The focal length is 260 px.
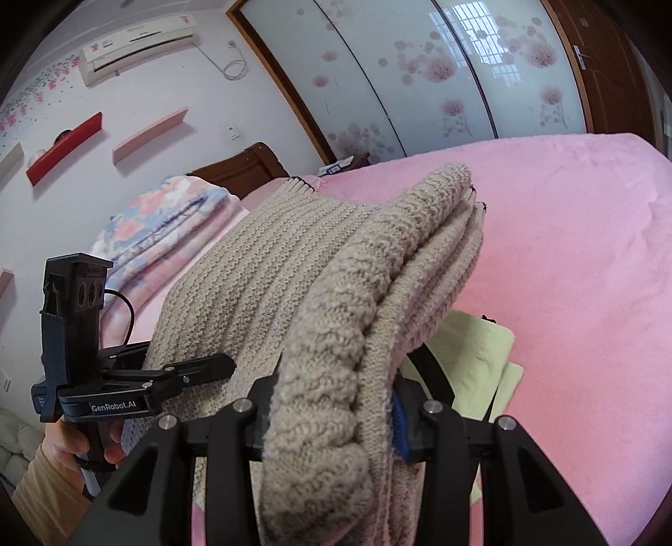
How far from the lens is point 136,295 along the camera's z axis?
1.646 ft

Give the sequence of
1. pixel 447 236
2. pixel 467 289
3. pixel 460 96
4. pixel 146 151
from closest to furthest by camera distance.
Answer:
pixel 447 236, pixel 467 289, pixel 146 151, pixel 460 96

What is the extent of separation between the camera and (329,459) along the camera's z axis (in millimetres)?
61

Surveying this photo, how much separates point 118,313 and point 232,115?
1.545 meters

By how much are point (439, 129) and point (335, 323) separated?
188.1 cm

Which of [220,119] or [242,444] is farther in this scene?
[220,119]

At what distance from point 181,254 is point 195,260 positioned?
0.157 feet

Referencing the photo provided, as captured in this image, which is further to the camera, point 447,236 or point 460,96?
point 460,96

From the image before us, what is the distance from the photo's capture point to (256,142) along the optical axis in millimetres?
1523

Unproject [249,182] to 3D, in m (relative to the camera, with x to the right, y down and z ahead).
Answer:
(-0.520, -0.633, 1.373)

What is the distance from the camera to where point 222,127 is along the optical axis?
4.294 ft

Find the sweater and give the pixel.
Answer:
(261, 261)

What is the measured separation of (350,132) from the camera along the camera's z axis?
1.794 metres

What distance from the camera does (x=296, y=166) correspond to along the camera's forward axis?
181.2 centimetres

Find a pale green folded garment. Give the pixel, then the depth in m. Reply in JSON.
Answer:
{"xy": [475, 349], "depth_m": 0.241}

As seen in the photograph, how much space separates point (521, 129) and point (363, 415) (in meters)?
1.880

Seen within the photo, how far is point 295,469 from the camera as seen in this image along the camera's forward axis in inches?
2.31

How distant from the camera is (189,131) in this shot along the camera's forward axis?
3.745 ft

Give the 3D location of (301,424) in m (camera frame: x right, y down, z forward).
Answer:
(-0.010, 0.040, 0.067)
